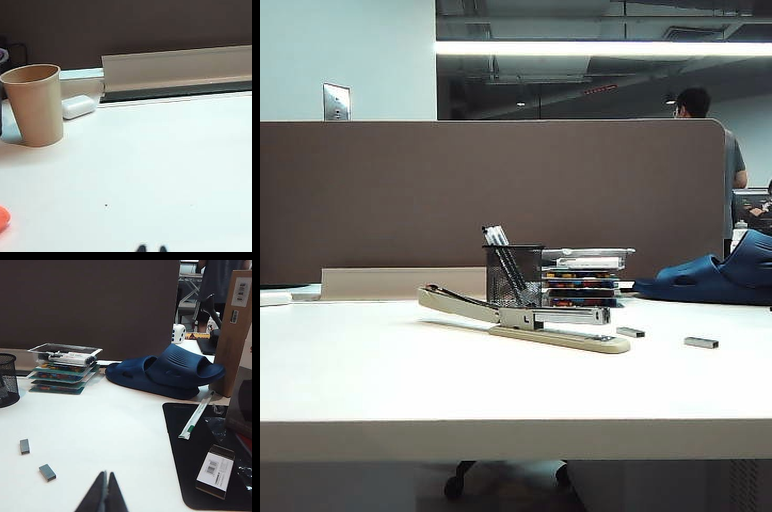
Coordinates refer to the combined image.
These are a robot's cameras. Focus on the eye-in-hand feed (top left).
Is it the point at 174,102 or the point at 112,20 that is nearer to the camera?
the point at 174,102

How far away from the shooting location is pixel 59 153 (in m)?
0.538

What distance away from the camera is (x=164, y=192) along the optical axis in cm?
42.9

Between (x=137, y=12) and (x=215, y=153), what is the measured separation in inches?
13.69

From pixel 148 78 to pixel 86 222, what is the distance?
1.257 ft

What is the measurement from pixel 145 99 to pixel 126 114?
60 millimetres

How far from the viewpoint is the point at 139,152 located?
51.4 centimetres

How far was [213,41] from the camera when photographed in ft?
2.436

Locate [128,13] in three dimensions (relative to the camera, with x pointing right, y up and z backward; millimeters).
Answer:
(3, 202, -727)

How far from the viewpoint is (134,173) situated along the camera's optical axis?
47.0 cm

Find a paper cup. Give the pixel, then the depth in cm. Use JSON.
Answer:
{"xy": [33, 103], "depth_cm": 52.4}

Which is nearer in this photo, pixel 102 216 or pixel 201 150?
pixel 102 216

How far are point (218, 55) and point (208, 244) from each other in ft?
1.445

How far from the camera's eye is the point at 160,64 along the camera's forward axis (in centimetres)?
72.8

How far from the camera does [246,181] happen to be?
0.426 m

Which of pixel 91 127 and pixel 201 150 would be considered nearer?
pixel 201 150

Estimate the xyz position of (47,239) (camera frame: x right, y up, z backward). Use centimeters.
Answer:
(-6.9, -10.2, -39.2)

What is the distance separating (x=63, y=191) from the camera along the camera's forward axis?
1.506 feet
